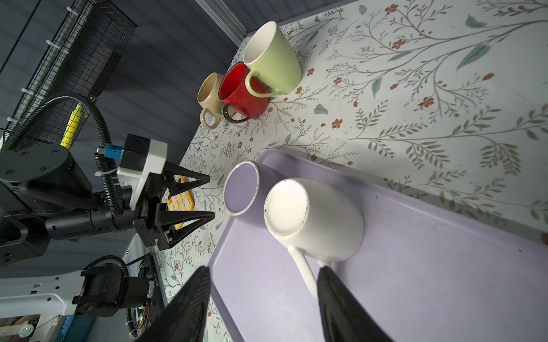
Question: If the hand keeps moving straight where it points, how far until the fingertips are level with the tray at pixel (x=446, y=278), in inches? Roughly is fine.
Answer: Estimated 2 in.

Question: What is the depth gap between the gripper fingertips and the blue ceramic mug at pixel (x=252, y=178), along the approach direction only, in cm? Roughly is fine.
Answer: About 16 cm.

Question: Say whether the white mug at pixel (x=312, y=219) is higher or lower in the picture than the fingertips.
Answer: In the picture, the white mug at pixel (x=312, y=219) appears higher than the fingertips.

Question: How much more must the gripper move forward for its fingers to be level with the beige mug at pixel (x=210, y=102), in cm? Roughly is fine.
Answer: 43 cm ahead.

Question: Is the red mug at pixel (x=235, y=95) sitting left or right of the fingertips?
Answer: Going by the photo, left.

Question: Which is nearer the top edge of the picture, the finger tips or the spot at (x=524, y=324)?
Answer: The finger tips are nearer the top of the picture than the spot at (x=524, y=324).

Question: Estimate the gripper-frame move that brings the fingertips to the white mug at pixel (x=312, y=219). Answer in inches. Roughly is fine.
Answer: Move the gripper 2 in to the right, 1 in down and 3 in forward.

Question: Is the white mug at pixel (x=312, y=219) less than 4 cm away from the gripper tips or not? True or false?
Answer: false

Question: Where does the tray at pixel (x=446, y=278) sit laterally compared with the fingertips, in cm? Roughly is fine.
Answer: Roughly 16 cm to the right.

